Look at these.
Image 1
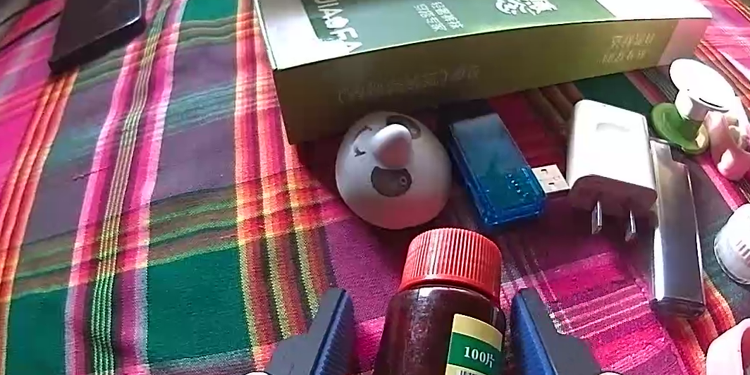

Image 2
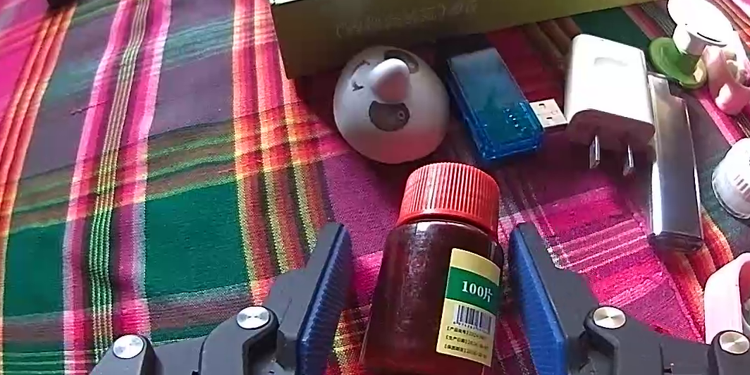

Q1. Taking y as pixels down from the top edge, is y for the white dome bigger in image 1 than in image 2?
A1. yes

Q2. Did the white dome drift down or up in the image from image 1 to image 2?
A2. up

